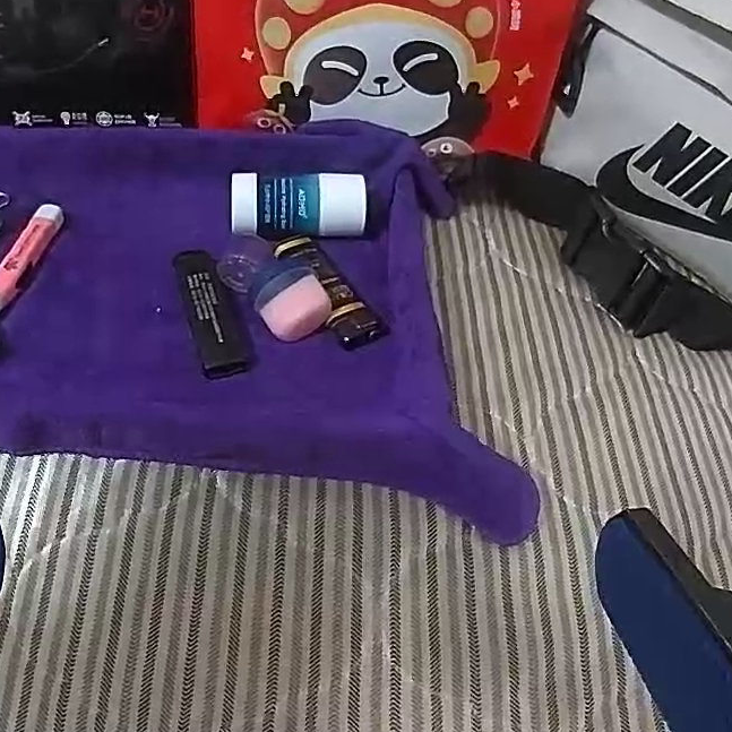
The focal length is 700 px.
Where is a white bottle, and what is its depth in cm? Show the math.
Position in the image: (296, 204)
Edge pixels: (230, 207), (369, 207)
Apparent span = 369 − 230 = 139 px
True span ≈ 7.7 cm
Depth = focal length × true span / apparent span = 700 × 7.7 / 139 = 38.8 cm
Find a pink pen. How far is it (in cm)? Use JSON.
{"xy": [23, 260], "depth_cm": 36.5}
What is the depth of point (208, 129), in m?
0.42
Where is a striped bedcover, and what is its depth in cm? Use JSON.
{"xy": [289, 673], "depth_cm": 24.1}
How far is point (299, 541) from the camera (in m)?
0.28
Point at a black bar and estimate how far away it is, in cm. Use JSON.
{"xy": [212, 313], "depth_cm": 34.5}
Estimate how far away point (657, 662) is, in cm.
8.2
